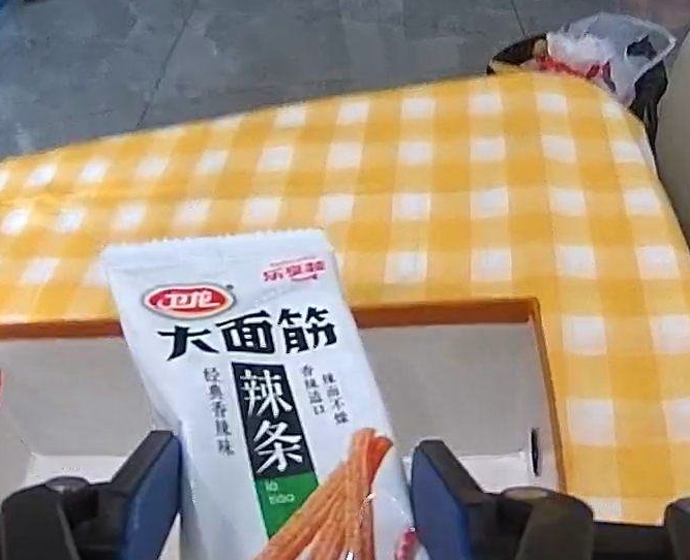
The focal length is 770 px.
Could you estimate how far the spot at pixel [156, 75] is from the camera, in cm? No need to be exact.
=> 167
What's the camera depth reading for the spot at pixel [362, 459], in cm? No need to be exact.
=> 14
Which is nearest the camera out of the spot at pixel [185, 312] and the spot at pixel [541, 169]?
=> spot at pixel [185, 312]
